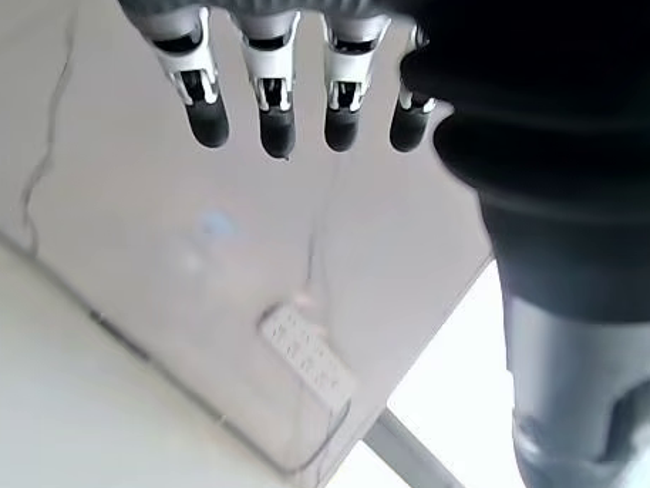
**Question:** camera to pixel column 14, row 87 longer than camera to pixel column 484, row 168? Return JSON.
**Answer:** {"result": true}

**Question:** So how far away from us is pixel column 361, row 376 in this picture? Report lengths in millimetres. Return JSON.
**Answer:** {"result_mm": 817}

**Question:** Give me the range from the camera to pixel column 356, row 394. Report lengths in millimetres. Return JSON.
**Answer:** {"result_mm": 812}

**Question:** Could you check which is nearer to the camera, pixel column 263, row 216 or pixel column 599, row 302? Return JSON.
**Answer:** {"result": "pixel column 599, row 302"}

**Question:** Along the viewing direction, how far away is pixel column 292, row 356? Report lengths in millimetres. Return JSON.
**Answer:** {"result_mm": 744}

